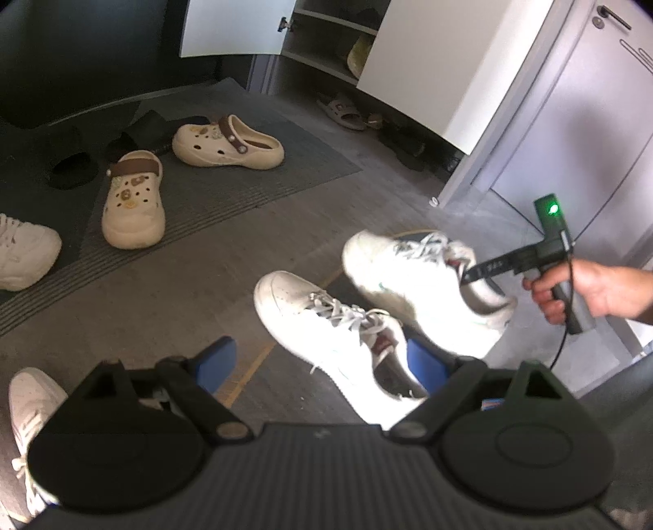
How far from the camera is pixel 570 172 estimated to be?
31.27 inches

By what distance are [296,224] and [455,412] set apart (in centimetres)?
51.3

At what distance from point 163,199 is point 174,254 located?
142mm

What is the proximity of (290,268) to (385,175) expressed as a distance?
0.463 m

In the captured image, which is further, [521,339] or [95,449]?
[521,339]

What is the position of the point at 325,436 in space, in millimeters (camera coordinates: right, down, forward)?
(0, 36, 60)

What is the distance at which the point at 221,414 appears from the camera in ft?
0.220

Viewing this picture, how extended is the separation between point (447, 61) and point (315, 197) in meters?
0.483

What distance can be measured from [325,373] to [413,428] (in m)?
0.345

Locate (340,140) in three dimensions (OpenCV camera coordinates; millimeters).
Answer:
(45, -401, 856)

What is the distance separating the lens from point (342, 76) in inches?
30.33

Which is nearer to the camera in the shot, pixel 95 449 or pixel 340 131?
pixel 95 449

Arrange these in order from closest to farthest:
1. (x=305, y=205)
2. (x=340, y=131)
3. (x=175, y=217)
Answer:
(x=175, y=217)
(x=305, y=205)
(x=340, y=131)

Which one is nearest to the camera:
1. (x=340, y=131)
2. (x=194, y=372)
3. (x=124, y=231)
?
(x=194, y=372)

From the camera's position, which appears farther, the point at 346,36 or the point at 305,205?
the point at 346,36

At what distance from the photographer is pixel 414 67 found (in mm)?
619

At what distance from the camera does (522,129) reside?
0.780m

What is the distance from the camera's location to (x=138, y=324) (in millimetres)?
345

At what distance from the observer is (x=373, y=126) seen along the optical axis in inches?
39.00

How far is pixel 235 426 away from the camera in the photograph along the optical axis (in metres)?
0.063

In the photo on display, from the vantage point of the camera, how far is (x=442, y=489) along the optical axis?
43mm

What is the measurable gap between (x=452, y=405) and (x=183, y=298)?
0.400 meters

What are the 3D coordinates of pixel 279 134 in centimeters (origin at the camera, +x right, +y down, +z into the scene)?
(-12.8, -38.1, 76.5)
